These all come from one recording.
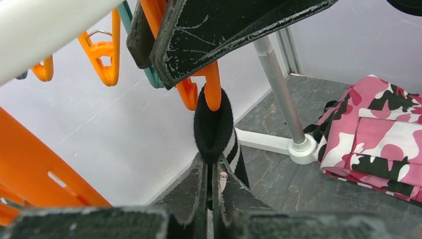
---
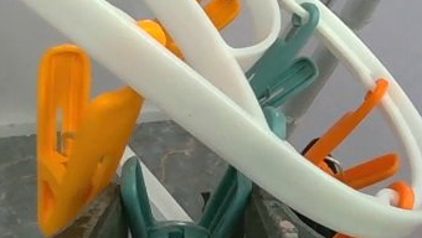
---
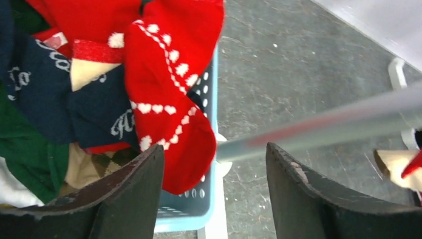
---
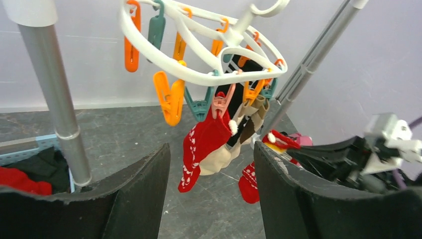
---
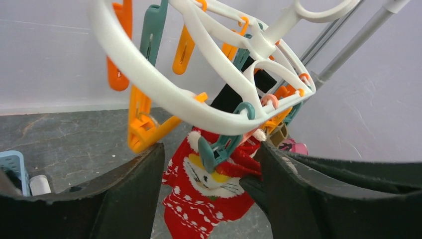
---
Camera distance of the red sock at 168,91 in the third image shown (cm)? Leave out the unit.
22.2
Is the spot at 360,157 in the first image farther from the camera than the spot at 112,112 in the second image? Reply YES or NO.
YES
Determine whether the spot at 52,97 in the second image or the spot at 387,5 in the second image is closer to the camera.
spot at 52,97 in the second image
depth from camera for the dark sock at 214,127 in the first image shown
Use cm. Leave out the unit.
13.3
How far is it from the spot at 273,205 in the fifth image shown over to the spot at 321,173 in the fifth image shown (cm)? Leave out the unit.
3.7
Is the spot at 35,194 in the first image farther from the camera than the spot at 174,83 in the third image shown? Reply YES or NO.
NO
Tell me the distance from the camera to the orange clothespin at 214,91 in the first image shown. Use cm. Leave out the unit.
12.5
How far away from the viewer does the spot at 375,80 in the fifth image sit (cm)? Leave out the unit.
62.1
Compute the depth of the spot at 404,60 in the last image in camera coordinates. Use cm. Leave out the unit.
56.1
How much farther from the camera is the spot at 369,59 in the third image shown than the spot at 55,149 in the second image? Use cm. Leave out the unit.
45.6
